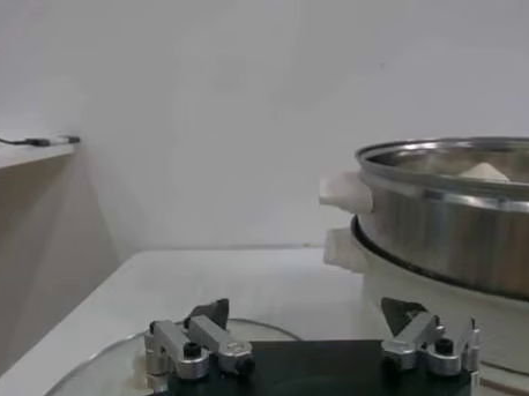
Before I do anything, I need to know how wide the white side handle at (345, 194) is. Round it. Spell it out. four centimetres
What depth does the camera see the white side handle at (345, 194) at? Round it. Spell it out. thirty-two centimetres
